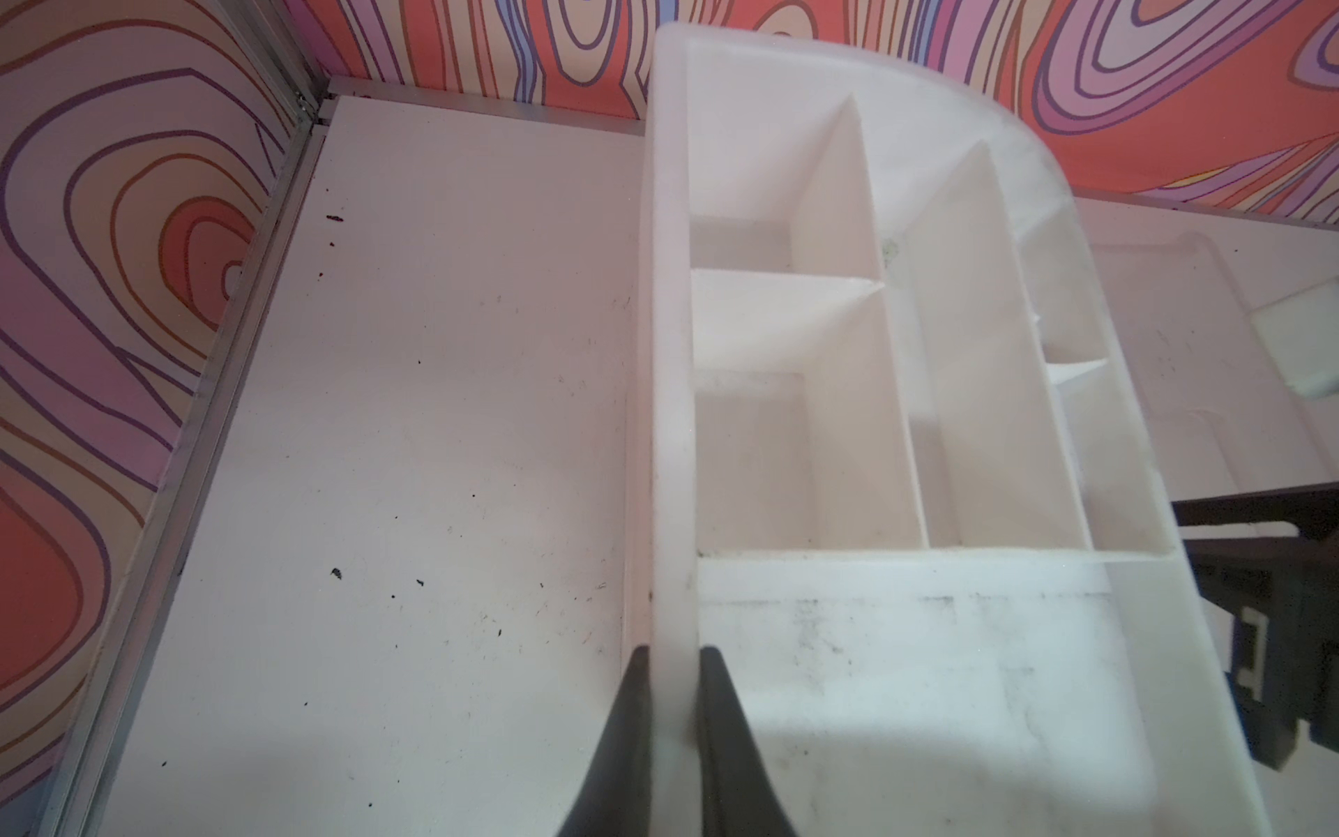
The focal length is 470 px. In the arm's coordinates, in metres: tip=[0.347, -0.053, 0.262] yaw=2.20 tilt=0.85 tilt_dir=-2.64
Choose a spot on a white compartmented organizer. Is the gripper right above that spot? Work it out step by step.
White compartmented organizer: pixel (918, 692)
Spot straight below the gripper: (673, 675)
Error right in the image: about 0.082 m
Error up in the image: about -0.011 m
Image right, in the arm's axes = (cos(yaw), sin(yaw)) = (cos(2.20), sin(2.20)) = (-0.589, 0.808)
Image up, in the arm's axes = (-sin(yaw), cos(yaw)) = (-0.808, -0.589)
Move = error right * image right + error up * image up = 0.082 * (-0.589, 0.808) + (-0.011) * (-0.808, -0.589) = (-0.039, 0.073) m
Target = tip + move = (0.347, -0.053) + (-0.039, 0.073) = (0.308, 0.020) m
Length of the move = sqrt((-0.039)^2 + 0.073^2) = 0.083 m
Lined up (within 0.02 m)? 0.083 >= 0.02, so no
